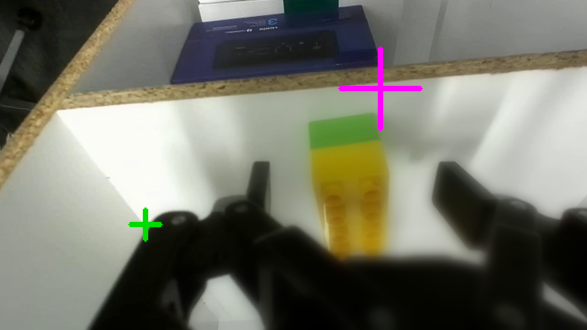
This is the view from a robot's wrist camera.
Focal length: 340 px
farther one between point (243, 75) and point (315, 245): point (243, 75)
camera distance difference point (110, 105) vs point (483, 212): 26 millimetres
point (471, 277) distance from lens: 85 millimetres
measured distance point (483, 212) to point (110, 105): 158 millimetres
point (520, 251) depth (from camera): 88 millimetres
